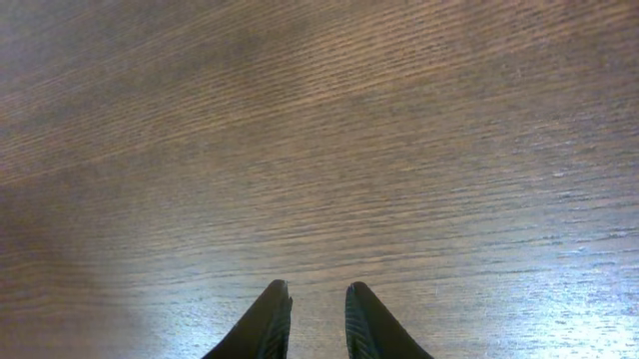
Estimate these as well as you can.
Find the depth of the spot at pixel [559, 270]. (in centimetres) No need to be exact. About 16 cm.
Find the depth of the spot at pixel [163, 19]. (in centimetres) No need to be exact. About 18 cm.
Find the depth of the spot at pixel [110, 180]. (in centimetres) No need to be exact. About 22 cm.
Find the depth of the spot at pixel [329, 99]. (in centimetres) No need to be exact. About 17 cm.
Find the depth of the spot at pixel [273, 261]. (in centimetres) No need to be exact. About 20 cm.
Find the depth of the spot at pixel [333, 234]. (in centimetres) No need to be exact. About 18 cm.
